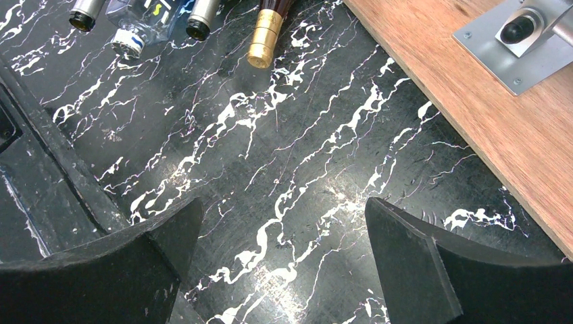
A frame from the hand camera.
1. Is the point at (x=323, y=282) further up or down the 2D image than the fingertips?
Down.
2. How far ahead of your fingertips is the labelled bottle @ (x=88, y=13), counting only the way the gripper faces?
33.8 centimetres.
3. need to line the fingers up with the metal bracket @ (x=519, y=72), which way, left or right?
Right.
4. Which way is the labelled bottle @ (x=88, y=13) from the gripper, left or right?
Left.
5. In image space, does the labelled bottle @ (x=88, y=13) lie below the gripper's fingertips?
No.
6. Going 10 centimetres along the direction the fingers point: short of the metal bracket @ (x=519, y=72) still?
Yes.
